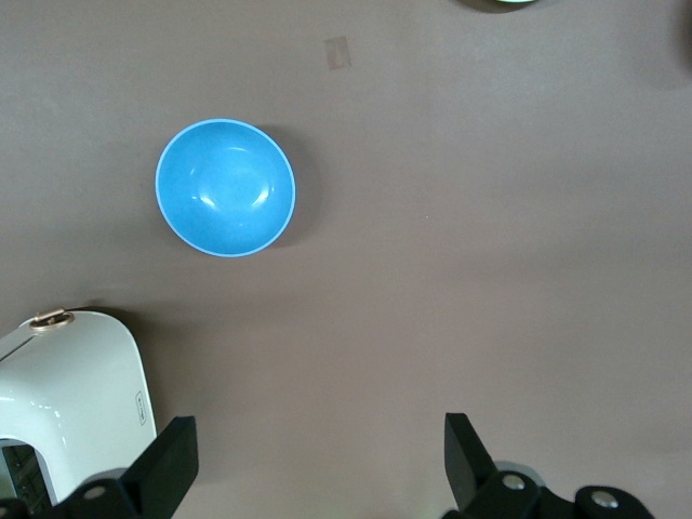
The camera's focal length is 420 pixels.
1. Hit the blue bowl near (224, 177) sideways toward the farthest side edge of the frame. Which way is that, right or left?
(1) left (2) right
(2) right
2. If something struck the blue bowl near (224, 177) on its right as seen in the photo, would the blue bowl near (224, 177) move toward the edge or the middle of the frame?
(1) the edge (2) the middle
(1) the edge
